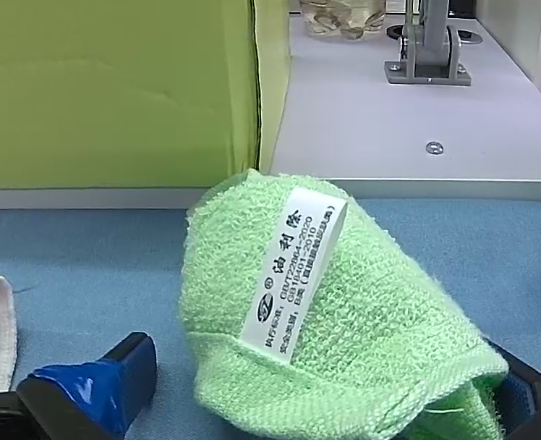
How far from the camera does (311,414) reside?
0.101 meters

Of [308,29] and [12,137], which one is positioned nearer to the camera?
[12,137]

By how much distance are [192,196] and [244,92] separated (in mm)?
52

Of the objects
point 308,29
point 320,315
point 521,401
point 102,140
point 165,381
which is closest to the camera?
point 521,401

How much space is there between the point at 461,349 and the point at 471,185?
12.6cm

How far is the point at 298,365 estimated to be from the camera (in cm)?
10.8

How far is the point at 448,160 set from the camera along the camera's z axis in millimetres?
221

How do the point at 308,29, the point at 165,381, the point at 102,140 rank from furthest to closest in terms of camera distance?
the point at 308,29 > the point at 102,140 > the point at 165,381

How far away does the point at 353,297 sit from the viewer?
0.358 ft

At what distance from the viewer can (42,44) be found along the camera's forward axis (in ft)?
0.565

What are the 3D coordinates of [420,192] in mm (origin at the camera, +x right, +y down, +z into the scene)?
(61, -11, 212)

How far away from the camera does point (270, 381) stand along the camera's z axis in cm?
10.9

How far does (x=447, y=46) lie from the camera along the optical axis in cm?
27.2

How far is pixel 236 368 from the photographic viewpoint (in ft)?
0.370

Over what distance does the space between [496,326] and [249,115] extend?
0.110 metres

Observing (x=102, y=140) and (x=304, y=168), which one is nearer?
(x=102, y=140)

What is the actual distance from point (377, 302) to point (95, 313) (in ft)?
0.356

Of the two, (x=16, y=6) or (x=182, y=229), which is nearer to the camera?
(x=16, y=6)

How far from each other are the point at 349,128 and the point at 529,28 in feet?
0.504

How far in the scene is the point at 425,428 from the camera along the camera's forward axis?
103 millimetres

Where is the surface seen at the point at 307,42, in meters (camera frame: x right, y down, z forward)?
(0.023, -0.118, 0.345)

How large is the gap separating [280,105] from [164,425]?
164mm

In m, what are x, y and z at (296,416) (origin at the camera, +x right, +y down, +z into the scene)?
(0.005, 0.039, 0.102)
